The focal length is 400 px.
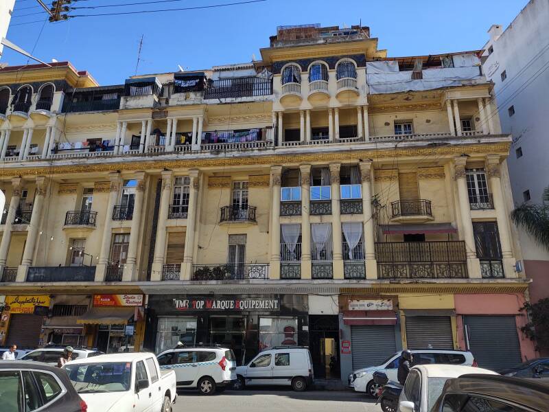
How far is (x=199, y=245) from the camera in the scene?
22250mm

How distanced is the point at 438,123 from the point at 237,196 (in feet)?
40.2

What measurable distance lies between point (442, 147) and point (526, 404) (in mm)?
19893

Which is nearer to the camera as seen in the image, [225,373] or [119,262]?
[225,373]

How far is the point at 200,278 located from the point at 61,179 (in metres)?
11.2

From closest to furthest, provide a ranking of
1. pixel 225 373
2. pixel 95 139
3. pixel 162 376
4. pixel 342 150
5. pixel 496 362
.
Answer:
1. pixel 162 376
2. pixel 225 373
3. pixel 496 362
4. pixel 342 150
5. pixel 95 139

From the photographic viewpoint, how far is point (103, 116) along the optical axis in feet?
82.5

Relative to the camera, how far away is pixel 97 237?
23.5 metres

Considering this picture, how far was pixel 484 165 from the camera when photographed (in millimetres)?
20906

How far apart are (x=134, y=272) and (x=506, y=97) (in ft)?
83.0

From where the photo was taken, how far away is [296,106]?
23016mm

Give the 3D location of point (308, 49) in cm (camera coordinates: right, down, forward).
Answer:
(200, -923, 2355)

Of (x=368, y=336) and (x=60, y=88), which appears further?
(x=60, y=88)

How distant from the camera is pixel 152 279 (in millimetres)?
20844

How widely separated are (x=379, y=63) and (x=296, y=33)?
5894 mm

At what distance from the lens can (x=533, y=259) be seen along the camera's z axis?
62.8ft

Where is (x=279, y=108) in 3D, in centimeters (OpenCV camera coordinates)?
(30, -564, 2309)

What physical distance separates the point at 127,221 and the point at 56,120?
882 cm

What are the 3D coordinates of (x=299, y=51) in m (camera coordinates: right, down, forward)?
(1.48, -9.15, 23.67)

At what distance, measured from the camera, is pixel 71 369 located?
23.1 ft

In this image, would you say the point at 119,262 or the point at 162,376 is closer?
the point at 162,376

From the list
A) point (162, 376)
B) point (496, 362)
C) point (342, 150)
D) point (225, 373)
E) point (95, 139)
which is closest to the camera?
point (162, 376)

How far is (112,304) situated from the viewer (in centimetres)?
2116
